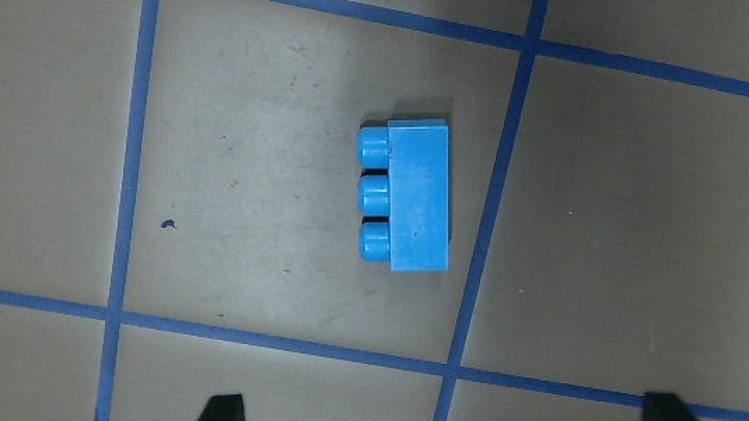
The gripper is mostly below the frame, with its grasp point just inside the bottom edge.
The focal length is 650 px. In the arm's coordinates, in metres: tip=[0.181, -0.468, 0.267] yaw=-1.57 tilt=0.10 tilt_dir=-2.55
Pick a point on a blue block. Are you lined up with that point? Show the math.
Blue block: at (403, 200)
Spot straight below the gripper: (397, 186)
Offset right in the image ≈ 0.004 m
Offset up in the image ≈ -0.010 m
Image right, in the arm's axes = (cos(yaw), sin(yaw)) = (cos(-1.57), sin(-1.57)) = (0.001, -1.000)
Image up, in the arm's axes = (-sin(yaw), cos(yaw)) = (1.000, 0.001)
Move = offset right × image right + offset up × image up = 0.004 × (0.001, -1.000) + (-0.010) × (1.000, 0.001) = (-0.010, -0.004) m
Target = tip + move = (0.181, -0.468) + (-0.010, -0.004) = (0.171, -0.472) m
Distance to move = √((-0.010)² + (-0.004)²) = 0.011 m
Lined up (within 0.02 m)? 0.011 < 0.02, so yes
